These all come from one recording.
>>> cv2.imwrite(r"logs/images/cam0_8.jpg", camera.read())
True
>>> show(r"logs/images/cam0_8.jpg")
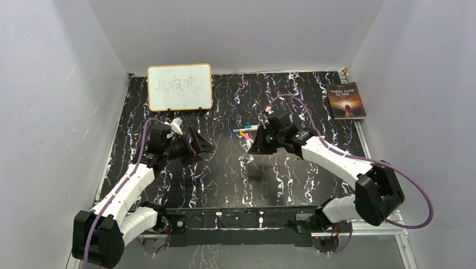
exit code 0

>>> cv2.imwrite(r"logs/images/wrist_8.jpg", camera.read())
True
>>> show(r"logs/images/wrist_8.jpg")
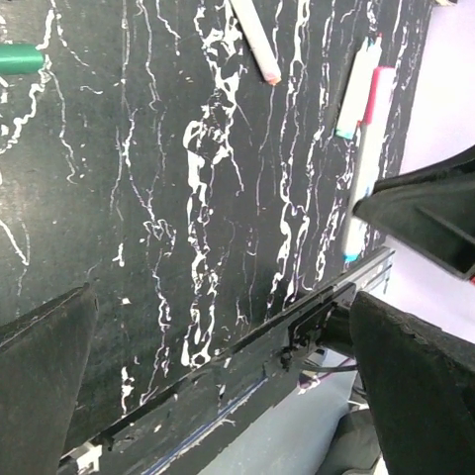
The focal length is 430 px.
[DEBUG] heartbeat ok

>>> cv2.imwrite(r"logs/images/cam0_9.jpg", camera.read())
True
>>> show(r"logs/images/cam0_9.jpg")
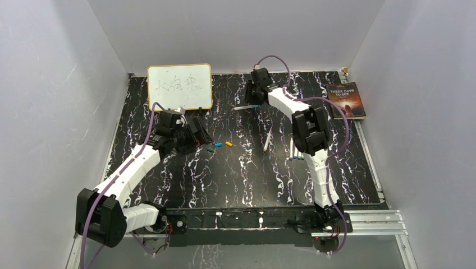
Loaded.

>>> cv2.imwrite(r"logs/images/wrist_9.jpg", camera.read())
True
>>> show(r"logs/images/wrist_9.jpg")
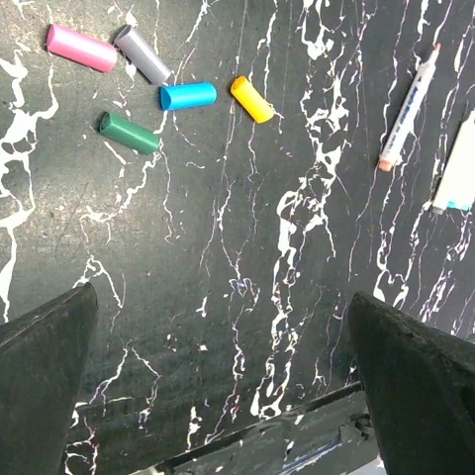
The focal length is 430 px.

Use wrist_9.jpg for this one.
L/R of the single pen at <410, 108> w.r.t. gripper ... Right.
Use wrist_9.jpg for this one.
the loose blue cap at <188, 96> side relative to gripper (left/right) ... Left.
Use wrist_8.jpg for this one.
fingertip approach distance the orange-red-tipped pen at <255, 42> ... 24 cm.
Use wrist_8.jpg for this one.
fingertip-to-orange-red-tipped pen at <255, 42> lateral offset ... 2 cm to the right.
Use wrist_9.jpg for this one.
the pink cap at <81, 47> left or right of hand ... Left.
